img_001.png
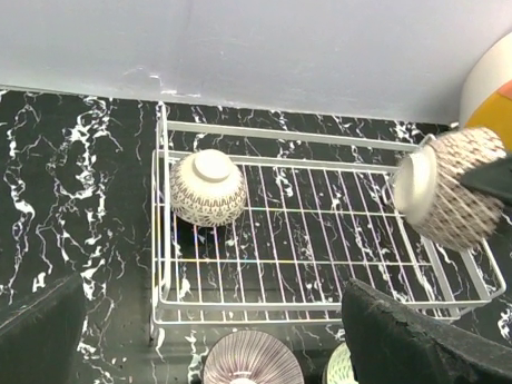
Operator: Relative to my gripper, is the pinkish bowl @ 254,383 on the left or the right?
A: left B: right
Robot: B
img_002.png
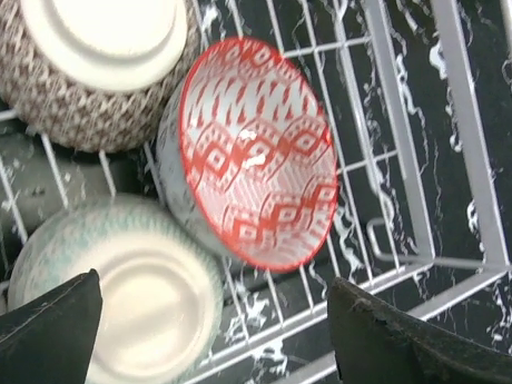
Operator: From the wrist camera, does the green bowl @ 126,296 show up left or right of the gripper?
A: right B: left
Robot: B
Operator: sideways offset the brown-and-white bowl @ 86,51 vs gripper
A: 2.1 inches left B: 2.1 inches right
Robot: A
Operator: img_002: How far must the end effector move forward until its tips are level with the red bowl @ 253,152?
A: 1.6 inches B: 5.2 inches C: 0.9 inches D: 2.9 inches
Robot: B
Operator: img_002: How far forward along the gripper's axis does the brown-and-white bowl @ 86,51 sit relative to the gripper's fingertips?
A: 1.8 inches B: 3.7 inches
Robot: B
